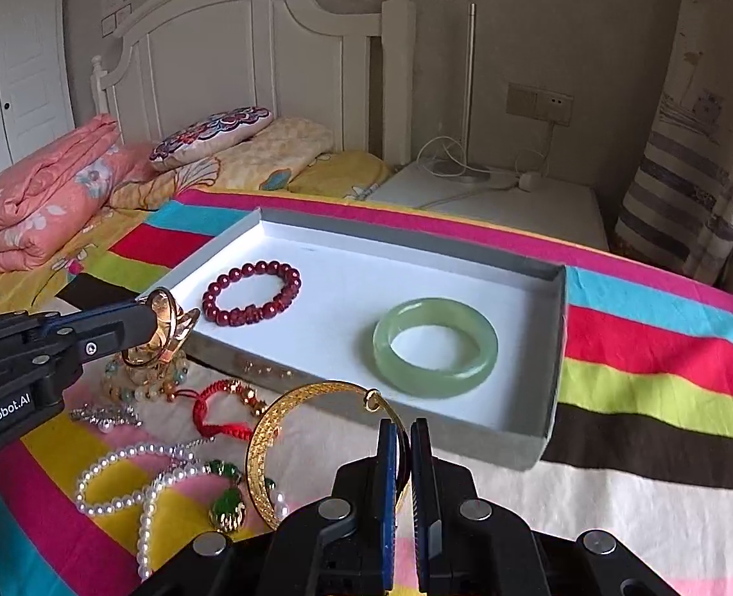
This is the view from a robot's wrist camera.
Estimate depth: the surface at (63, 257). (in cm) A rough figure will do. about 79 centimeters
Guess how far the surface at (696, 349) is from the lens. (in cm) A rough figure will do. about 23 centimeters
From this vantage point, how far off is the surface at (271, 245)? (in cm) A rough figure will do. about 37 centimeters
For the surface at (678, 61) and the surface at (523, 541), which is farther from the camera? the surface at (678, 61)
I'm trying to tell which is farther from the camera, the surface at (638, 158) or the surface at (671, 96). the surface at (638, 158)
Between the surface at (638, 158) and the surface at (523, 541), how far is it? (in cm) A rough figure will do. about 111 centimeters
